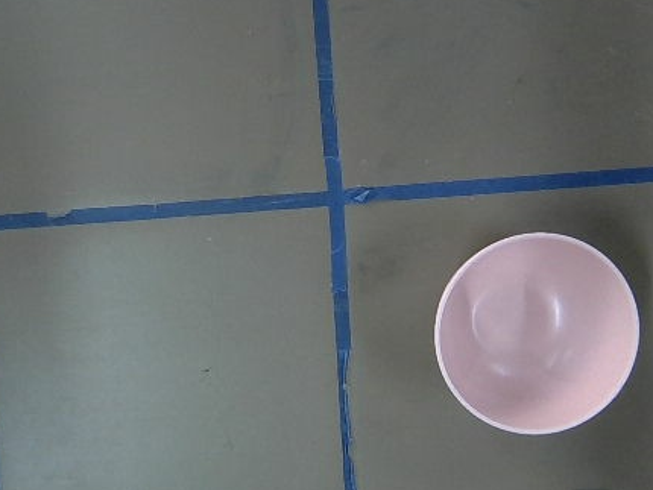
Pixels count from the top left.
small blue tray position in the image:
No small blue tray in this image.
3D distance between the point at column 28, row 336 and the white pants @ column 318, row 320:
Not visible.
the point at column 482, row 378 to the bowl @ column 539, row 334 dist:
0.048 m.
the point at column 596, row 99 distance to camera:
0.457 m.
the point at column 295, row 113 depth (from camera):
0.451 m.
